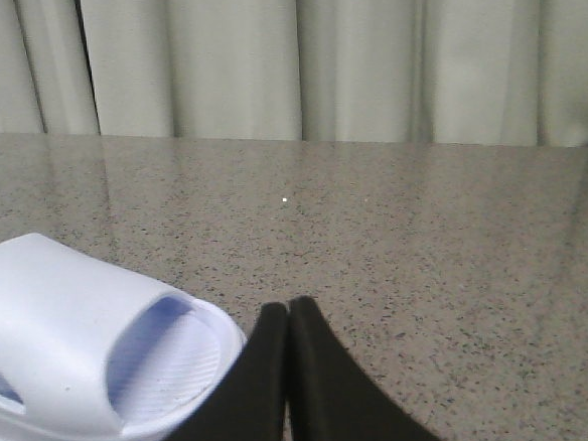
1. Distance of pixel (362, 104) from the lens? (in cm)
Approximately 61.0 centimetres.
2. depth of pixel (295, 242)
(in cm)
It's about 36.7 centimetres away.
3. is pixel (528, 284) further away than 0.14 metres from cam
Yes.
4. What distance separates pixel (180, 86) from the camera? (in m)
It's about 0.630 metres away.
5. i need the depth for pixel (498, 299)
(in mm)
Approximately 301 millimetres.
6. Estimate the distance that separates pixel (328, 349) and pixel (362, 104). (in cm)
The distance is about 55.3 centimetres.
